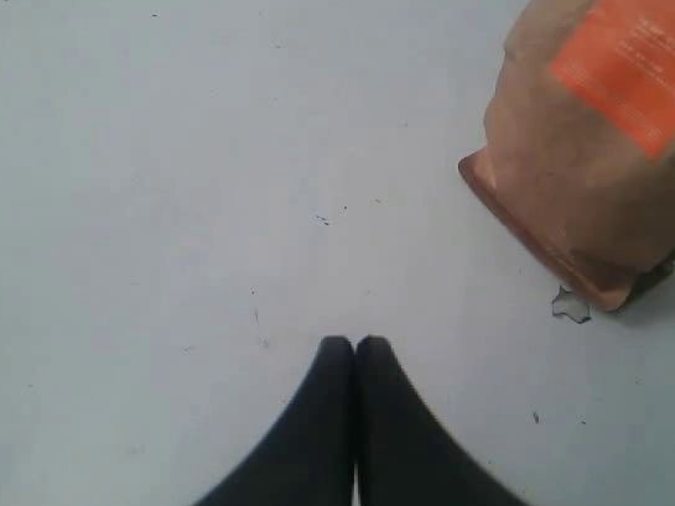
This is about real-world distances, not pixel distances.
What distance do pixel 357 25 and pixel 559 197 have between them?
23.0cm

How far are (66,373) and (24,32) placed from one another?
0.254 metres

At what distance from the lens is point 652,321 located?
0.325m

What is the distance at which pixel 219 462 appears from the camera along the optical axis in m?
0.262

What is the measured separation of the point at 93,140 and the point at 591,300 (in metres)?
0.293

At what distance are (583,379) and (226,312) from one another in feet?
0.582

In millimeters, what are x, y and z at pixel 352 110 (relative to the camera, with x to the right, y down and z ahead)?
(10, -93, 395)

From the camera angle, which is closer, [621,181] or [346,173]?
[621,181]

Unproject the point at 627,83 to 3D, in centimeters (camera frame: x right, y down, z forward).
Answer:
(12.3, -7.2, 25.6)

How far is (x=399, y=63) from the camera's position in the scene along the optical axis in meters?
0.430

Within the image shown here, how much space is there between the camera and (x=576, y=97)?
0.898 ft

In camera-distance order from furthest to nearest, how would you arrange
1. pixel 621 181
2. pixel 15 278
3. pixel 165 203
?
pixel 165 203
pixel 15 278
pixel 621 181

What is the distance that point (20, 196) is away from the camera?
329 mm

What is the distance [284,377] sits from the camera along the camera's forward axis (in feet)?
0.937

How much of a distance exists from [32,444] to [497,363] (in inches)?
8.21

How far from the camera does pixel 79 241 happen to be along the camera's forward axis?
317 mm

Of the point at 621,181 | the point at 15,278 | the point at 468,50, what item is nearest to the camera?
the point at 621,181

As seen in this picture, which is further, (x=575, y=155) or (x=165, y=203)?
(x=165, y=203)

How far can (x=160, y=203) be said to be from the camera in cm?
33.6

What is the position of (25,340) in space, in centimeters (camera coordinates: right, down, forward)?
(-14.1, 4.0, 28.4)

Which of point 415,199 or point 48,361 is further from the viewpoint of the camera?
point 415,199

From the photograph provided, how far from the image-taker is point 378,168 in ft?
1.206

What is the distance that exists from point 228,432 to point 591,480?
0.160m
